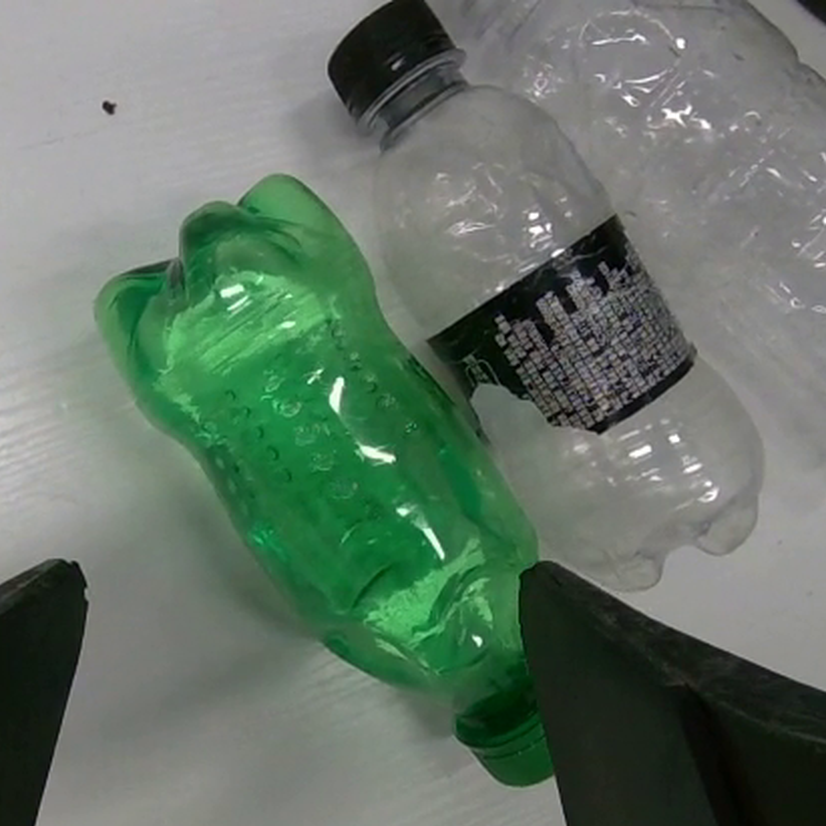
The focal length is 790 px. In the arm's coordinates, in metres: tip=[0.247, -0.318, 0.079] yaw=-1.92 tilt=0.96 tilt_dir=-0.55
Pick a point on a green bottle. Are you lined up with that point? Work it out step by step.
Green bottle: at (328, 465)
Where the gripper would land if it went straight down: (268, 570)
Error right in the image ≈ 0.012 m
Error up in the image ≈ 0.023 m
Image right, in the arm's axes = (cos(yaw), sin(yaw)) = (cos(-1.92), sin(-1.92)) = (-0.342, -0.940)
Image up, in the arm's axes = (-sin(yaw), cos(yaw)) = (0.940, -0.342)
Move = error right × image right + error up × image up = 0.012 × (-0.342, -0.940) + 0.023 × (0.940, -0.342) = (0.018, -0.019) m
New position = tip + move = (0.247, -0.318) + (0.018, -0.019) = (0.265, -0.337) m
Length of the move = √(0.018² + (-0.019)²) = 0.026 m
Lined up (within 0.02 m)? 0.026 ≥ 0.02, so no
